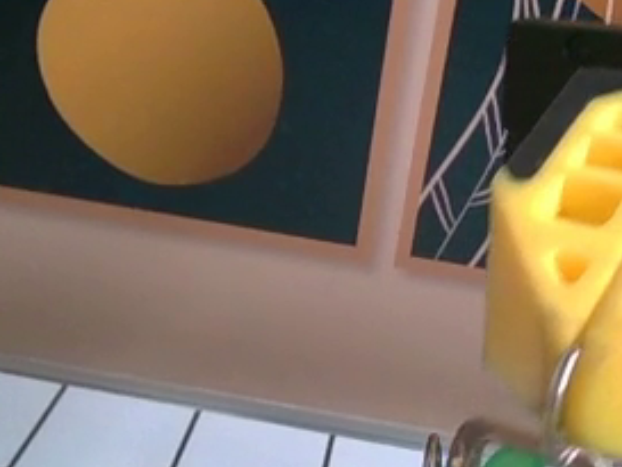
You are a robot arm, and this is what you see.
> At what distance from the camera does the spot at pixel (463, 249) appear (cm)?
about 67.9 cm
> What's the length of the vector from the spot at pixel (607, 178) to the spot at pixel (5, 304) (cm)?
about 70.6 cm
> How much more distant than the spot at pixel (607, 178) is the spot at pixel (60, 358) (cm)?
about 65.7 cm
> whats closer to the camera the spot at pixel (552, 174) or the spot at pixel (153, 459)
the spot at pixel (552, 174)
